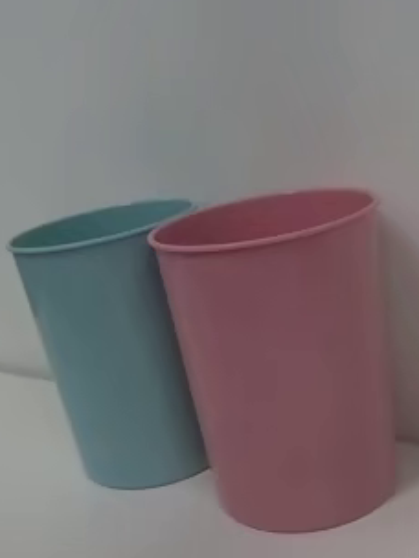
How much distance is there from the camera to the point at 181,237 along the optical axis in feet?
1.912

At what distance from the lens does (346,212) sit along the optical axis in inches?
22.17

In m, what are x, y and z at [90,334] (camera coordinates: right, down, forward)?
(-0.094, 0.046, 0.582)

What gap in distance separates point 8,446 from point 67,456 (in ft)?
0.284

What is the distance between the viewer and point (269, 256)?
1.490ft

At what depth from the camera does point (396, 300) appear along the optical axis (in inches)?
23.23

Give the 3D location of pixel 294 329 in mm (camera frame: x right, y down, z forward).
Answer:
(56, 34, 472)

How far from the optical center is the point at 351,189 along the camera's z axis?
56.2 cm

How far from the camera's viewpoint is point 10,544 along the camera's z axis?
57.5 centimetres

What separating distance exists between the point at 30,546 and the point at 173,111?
399mm

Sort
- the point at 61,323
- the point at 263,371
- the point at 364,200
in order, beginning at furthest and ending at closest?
the point at 61,323, the point at 364,200, the point at 263,371

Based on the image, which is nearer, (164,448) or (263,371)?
(263,371)

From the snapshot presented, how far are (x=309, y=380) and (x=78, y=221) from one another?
320 mm

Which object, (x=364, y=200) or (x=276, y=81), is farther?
(x=276, y=81)

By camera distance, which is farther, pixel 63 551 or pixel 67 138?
pixel 67 138

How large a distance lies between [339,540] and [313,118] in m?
0.326

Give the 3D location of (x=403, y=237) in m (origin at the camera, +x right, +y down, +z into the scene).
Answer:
(0.151, -0.031, 0.571)

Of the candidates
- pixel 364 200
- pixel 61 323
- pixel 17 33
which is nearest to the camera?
pixel 364 200

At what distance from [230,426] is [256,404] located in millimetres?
33

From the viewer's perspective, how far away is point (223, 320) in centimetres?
48.0

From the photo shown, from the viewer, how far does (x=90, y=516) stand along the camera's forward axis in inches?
23.36

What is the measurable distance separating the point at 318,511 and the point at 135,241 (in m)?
0.246

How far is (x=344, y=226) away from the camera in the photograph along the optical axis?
1.526ft
